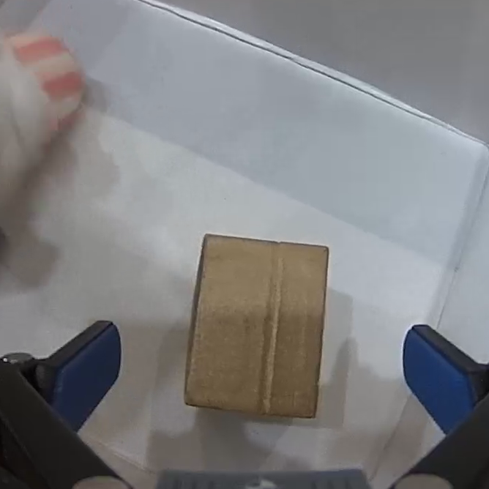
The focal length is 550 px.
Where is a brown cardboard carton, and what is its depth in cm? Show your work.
Pixel: (258, 311)
Edge pixels: (248, 412), (267, 242)
Span in the image = sqrt((267 - 248)**2 + (412 - 242)**2) = 171 px
True span ~ 6.5 cm
Distance = focal length * true span / span in the image = 550 * 6.5 / 171 = 20.9 cm
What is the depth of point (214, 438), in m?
0.239
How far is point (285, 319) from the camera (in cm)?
20.0
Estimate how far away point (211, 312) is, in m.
0.200
